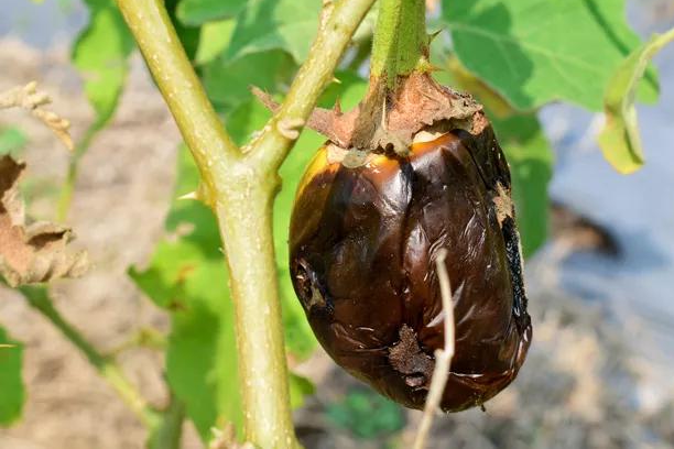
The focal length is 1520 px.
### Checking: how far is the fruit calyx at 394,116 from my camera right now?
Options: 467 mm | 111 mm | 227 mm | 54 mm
467 mm

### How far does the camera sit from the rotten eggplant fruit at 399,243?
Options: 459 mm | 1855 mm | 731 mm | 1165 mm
459 mm

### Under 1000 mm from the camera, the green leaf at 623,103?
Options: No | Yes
Yes

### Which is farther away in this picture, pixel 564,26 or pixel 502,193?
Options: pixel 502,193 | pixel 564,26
pixel 564,26

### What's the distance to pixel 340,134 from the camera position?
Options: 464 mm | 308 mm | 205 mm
464 mm

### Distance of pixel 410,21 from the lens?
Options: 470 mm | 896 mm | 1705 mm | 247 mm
470 mm

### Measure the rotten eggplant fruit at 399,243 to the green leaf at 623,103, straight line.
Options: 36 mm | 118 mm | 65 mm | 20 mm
118 mm

